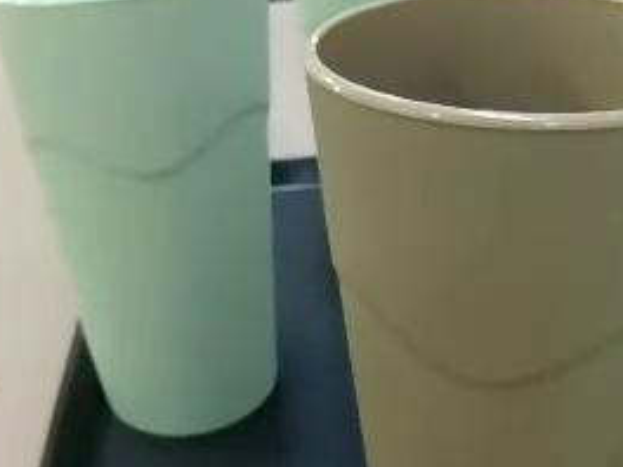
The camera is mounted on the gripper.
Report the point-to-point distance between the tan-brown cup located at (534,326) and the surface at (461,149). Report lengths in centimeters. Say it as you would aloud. Four centimetres
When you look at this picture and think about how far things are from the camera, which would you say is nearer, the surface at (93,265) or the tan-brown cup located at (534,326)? The tan-brown cup located at (534,326)
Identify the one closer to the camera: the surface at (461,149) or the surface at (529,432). The surface at (461,149)
